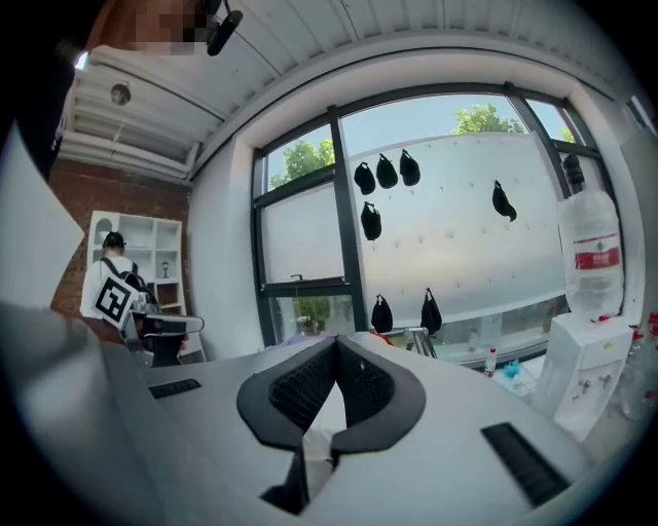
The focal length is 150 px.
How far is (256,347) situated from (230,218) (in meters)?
1.17

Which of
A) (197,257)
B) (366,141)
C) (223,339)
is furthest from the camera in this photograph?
(197,257)

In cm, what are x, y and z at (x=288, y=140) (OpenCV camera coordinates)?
(-49.4, -122.3, 127.9)

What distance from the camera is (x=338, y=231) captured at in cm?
107.6

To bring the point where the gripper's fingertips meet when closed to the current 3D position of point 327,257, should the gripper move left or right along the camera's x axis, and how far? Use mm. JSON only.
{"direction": "left", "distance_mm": 67}

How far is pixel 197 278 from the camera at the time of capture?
1.40 m

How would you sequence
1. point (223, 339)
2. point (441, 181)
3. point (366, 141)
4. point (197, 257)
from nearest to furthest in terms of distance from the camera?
point (441, 181) → point (366, 141) → point (223, 339) → point (197, 257)

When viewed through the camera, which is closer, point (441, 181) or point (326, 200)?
point (441, 181)

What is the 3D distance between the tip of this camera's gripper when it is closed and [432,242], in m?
0.98

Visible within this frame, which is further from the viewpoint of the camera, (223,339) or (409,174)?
(223,339)

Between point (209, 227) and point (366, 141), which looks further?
point (209, 227)

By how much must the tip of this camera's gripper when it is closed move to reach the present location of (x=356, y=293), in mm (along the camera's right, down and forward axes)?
(121, 137, 841)

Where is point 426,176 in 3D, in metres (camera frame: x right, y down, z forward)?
(0.578, -0.568, 0.866)

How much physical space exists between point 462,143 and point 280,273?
173.7cm

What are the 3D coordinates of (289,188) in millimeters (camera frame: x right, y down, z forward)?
(-406, -623, 1203)

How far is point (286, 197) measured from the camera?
49.93 inches

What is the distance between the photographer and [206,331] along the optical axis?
1353mm

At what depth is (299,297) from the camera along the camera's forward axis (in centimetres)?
125.0

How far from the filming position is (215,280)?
3.952ft

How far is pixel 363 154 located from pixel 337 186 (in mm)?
352

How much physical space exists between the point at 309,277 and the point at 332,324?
1.286 ft

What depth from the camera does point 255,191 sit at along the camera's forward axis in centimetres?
137.2

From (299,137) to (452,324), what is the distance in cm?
201.4

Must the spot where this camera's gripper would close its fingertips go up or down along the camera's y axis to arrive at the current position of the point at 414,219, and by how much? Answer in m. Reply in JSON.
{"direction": "up", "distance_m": 0.326}

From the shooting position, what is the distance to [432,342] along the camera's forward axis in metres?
0.87

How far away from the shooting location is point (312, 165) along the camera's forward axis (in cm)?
119.3

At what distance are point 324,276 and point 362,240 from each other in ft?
1.22
